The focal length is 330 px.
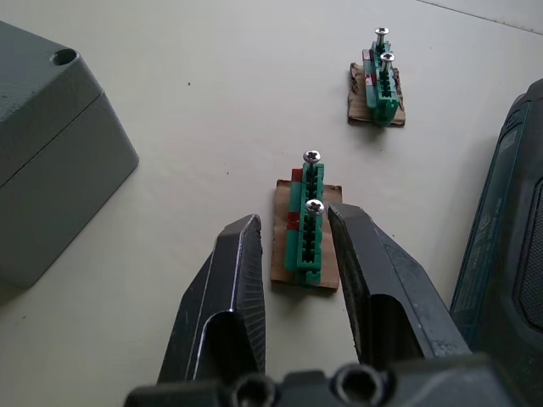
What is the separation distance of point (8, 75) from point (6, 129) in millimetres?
18

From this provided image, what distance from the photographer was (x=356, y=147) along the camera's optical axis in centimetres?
15.8

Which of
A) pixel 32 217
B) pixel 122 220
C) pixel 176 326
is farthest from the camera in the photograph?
pixel 122 220

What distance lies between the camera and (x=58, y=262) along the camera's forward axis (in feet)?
0.41

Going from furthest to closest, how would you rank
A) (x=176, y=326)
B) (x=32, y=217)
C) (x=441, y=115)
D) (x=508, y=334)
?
(x=441, y=115)
(x=32, y=217)
(x=508, y=334)
(x=176, y=326)

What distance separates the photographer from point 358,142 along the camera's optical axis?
0.16 m

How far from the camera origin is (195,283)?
0.07m

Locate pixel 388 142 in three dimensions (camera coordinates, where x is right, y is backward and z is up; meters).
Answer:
(0.057, -0.160, 0.029)

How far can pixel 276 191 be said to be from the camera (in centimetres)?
14.2

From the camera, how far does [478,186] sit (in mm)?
149

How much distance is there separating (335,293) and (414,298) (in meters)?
0.06

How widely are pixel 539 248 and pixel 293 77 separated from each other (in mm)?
136

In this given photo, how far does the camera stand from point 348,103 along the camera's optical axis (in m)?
0.17

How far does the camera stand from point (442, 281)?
0.13 m

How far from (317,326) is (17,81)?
12.2cm

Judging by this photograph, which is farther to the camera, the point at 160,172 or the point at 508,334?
the point at 160,172

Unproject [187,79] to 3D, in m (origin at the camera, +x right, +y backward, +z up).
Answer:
(-0.045, -0.175, 0.066)

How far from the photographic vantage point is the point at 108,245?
129 millimetres

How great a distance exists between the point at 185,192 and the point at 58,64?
6.4 centimetres

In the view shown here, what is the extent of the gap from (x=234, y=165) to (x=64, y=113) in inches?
2.70

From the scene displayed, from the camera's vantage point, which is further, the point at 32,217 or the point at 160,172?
the point at 160,172

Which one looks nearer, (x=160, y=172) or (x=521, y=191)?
(x=521, y=191)

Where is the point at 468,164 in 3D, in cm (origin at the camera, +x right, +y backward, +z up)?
(9.4, -15.5, 1.8)
